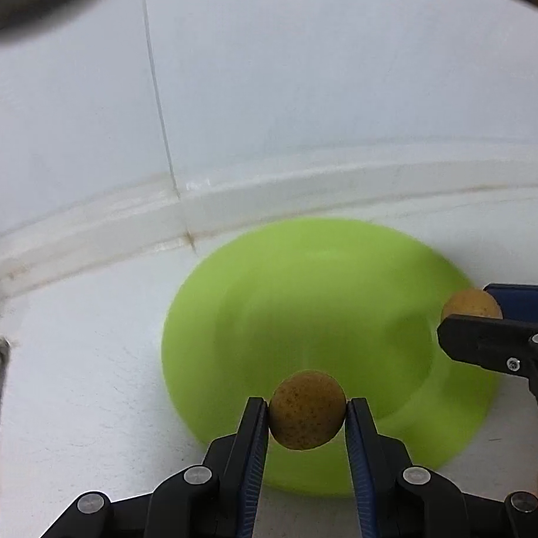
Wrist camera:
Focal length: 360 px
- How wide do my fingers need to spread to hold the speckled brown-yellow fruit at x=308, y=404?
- Around 2.4 cm.
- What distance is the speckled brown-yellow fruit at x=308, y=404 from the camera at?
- Around 10.9 cm.
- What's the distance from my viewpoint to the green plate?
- Around 25.6 cm.
